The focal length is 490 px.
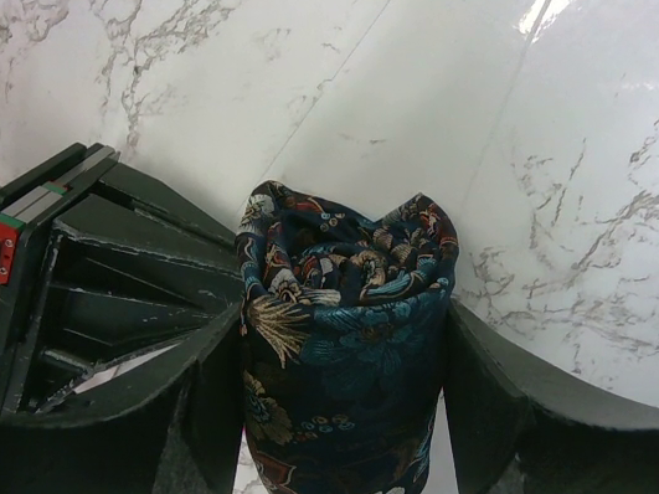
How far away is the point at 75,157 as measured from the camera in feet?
0.581

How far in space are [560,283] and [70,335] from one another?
168 mm

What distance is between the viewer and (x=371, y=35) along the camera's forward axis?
6.12 inches

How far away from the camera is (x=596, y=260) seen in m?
0.136

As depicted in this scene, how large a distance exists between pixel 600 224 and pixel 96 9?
218 mm

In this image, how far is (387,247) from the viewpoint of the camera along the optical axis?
0.464ft

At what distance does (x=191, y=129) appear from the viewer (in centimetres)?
20.2

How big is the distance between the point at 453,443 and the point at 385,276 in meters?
0.047

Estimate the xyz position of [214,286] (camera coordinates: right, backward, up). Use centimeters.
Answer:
(-4.0, -17.0, -1.4)

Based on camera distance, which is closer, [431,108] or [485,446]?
[485,446]

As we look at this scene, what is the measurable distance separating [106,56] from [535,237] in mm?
195

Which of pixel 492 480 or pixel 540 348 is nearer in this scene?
pixel 492 480

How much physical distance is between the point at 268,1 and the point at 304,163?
57 millimetres

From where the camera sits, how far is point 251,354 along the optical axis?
0.115 metres

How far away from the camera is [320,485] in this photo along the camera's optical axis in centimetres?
12.4

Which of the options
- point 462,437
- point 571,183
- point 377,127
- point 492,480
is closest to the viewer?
point 492,480

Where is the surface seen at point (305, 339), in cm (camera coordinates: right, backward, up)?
(-0.5, -10.4, -2.0)

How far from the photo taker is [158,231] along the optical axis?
0.534ft

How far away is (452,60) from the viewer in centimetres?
14.4

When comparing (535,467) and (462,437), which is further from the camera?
(462,437)

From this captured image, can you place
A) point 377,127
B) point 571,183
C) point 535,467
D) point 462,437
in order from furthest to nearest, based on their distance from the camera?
1. point 377,127
2. point 571,183
3. point 462,437
4. point 535,467

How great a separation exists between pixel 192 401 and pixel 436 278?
63 millimetres

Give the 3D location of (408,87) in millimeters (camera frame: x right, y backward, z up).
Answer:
(25, -153, 50)
